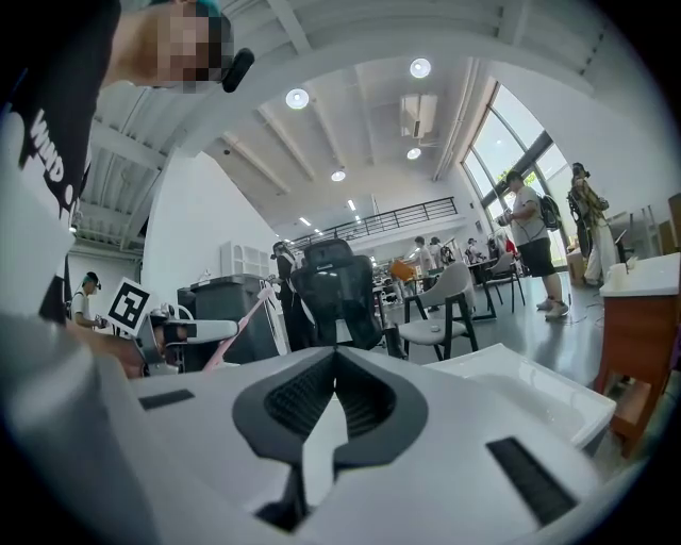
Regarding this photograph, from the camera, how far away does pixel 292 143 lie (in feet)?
14.486

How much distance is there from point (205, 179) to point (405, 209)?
5898mm

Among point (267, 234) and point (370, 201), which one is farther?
point (370, 201)

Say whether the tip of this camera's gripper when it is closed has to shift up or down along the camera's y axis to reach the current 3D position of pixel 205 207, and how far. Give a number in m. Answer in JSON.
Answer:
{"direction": "up", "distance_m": 1.031}

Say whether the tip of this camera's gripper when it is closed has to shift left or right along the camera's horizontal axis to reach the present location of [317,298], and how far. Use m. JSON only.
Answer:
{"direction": "left", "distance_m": 0.142}

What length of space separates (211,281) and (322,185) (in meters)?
6.045

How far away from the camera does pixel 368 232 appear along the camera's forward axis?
588.5 centimetres

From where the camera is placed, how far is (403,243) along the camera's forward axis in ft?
18.261

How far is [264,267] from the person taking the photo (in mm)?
2948

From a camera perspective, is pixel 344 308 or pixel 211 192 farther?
pixel 211 192

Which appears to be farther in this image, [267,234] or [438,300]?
[267,234]

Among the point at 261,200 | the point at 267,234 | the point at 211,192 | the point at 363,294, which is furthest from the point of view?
the point at 261,200

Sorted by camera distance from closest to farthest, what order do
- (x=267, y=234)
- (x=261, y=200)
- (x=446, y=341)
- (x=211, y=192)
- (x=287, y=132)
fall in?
(x=446, y=341) → (x=211, y=192) → (x=267, y=234) → (x=287, y=132) → (x=261, y=200)

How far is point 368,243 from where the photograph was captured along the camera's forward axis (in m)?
5.716

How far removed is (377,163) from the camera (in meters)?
5.491

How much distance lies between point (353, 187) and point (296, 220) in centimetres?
278.9

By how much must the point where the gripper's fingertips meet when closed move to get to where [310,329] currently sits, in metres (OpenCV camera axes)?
(-0.326, 0.601, 1.563)

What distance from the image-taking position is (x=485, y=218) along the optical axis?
3859mm

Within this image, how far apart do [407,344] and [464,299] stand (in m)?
0.578

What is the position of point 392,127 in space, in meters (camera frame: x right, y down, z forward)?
(1.581, -4.391, 3.886)

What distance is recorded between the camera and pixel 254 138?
3.884 m

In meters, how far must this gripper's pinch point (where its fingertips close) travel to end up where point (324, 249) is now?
0.834

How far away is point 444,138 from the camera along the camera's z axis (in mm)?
3615

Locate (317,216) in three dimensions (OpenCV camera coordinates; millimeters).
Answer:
(-982, -2230, 6576)

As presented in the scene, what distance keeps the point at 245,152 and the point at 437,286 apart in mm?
6107

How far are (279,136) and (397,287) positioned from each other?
632.3cm

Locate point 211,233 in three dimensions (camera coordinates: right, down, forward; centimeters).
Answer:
(-201.5, -55.5, 207.7)
